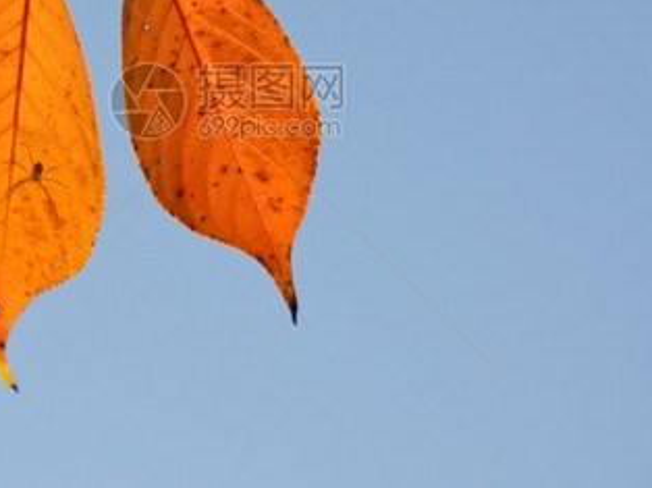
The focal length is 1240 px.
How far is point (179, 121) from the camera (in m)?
0.232
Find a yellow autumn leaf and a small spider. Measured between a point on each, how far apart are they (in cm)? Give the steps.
Yellow autumn leaf: pixel (7, 150), depth ≈ 23.9 cm
Small spider: pixel (38, 179), depth ≈ 23.5 cm
Difference in the image plane ≈ 0.9 cm
Depth difference = 23.9 − 23.5 = 0.4 cm
Total distance = √(difference in the image plane² + depth difference²) = √(0.9² + 0.4²) = 1.0 cm
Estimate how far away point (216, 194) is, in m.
0.227
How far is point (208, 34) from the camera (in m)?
0.242
